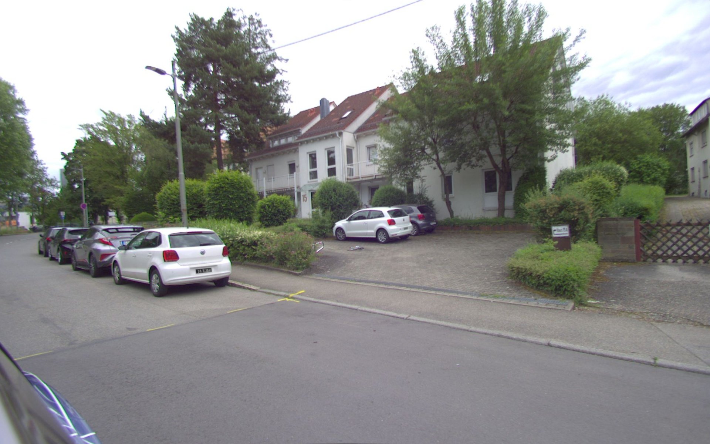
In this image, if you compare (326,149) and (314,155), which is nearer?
(326,149)

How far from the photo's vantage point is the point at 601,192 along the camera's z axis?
33.1 ft

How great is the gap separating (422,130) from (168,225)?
14167 mm

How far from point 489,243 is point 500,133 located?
12434 millimetres

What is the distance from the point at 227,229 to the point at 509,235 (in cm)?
656

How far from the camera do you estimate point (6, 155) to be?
1639 inches

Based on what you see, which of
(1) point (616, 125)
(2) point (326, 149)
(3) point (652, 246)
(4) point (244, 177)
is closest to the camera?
(3) point (652, 246)

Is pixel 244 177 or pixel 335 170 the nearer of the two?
pixel 244 177

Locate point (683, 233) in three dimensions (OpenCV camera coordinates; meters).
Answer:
(7.57, 0.29, 8.38)

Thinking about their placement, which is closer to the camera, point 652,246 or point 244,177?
point 652,246

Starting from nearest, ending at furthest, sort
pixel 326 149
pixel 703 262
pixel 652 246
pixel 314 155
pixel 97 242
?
pixel 703 262 < pixel 652 246 < pixel 97 242 < pixel 326 149 < pixel 314 155

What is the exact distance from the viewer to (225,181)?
16123 millimetres

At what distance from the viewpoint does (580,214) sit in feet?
26.5

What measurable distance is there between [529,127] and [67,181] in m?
79.2

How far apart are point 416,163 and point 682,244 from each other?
15.2 meters

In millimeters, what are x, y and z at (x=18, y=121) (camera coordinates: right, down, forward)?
(-37448, -10870, 41719)

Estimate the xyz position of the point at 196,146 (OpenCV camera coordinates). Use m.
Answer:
(-12.61, -5.92, 30.41)

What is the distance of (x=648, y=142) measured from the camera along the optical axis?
111 ft

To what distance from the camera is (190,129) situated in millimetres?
24045

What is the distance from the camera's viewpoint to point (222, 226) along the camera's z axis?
27.9 feet

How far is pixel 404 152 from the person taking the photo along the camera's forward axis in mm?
17908

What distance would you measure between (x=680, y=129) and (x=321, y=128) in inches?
2233

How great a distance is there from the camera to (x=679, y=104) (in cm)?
6465
